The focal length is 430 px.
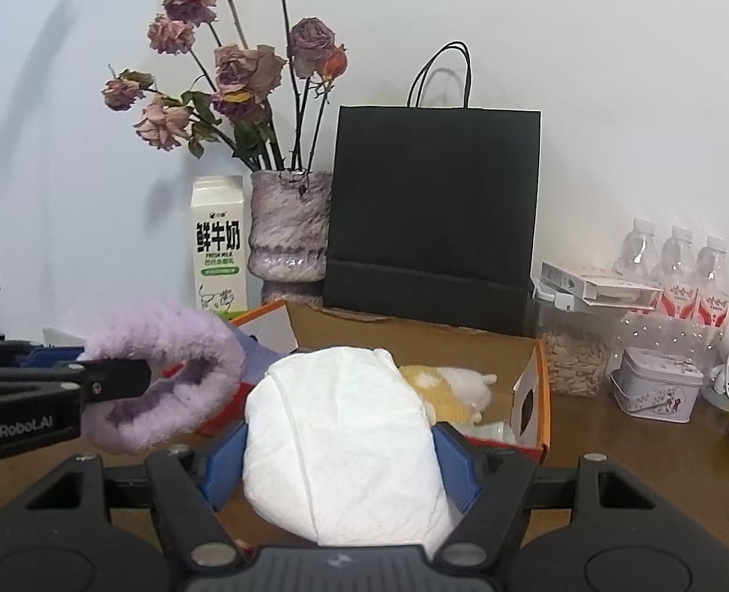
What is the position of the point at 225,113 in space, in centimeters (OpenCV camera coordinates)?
(-15.9, -21.7, 44.9)

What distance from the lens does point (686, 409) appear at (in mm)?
392

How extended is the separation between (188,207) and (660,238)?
77.8 centimetres

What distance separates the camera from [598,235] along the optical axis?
1.698 ft

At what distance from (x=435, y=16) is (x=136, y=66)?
0.606m

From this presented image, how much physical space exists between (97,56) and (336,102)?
649mm

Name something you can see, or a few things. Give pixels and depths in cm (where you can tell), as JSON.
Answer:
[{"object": "red box", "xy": [529, 420]}, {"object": "desk", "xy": [655, 466], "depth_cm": 31.9}]

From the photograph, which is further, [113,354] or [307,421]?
[113,354]

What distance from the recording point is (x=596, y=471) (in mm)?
76

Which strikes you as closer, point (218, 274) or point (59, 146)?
point (218, 274)

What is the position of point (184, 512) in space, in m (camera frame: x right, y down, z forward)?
(-0.031, 0.038, 0.063)

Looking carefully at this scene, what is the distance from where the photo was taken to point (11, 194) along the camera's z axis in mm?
944

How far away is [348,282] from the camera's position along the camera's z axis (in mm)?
535

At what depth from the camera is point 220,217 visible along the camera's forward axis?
1.723 ft

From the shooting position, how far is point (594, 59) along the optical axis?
0.459 m

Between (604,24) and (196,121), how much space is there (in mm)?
581

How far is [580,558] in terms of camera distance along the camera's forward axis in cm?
4.9

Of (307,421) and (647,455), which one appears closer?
(307,421)
